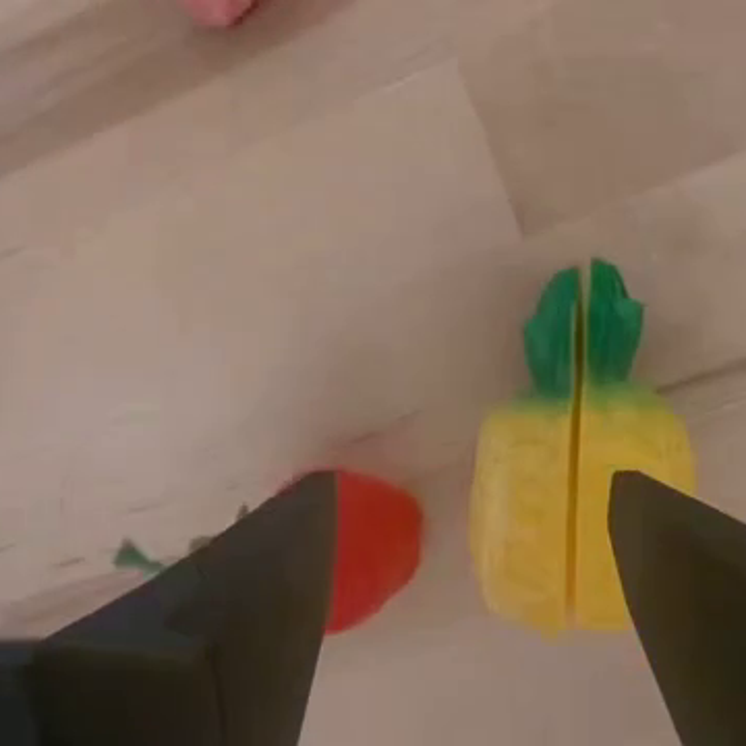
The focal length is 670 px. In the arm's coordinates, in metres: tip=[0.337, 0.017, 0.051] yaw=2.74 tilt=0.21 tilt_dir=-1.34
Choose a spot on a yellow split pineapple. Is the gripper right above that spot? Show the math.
Yellow split pineapple: at (587, 427)
Where the gripper would land: (488, 429)
Offset right in the picture ~ 0.020 m
Offset up in the picture ~ 0.003 m
Picture right, in the arm's axes = (cos(yaw), sin(yaw)) = (cos(2.74), sin(2.74)) = (-0.920, 0.391)
Picture up, in the arm's axes = (-sin(yaw), cos(yaw)) = (-0.391, -0.920)
Move = offset right * picture right + offset up * picture up = 0.020 * (-0.920, 0.391) + 0.003 * (-0.391, -0.920) = (-0.020, 0.005) m
Goal = tip + move = (0.337, 0.017) + (-0.020, 0.005) = (0.317, 0.022) m
Length of the move = sqrt((-0.020)**2 + 0.005**2) = 0.021 m
Lined up (within 0.02 m)? 0.021 >= 0.02, so no
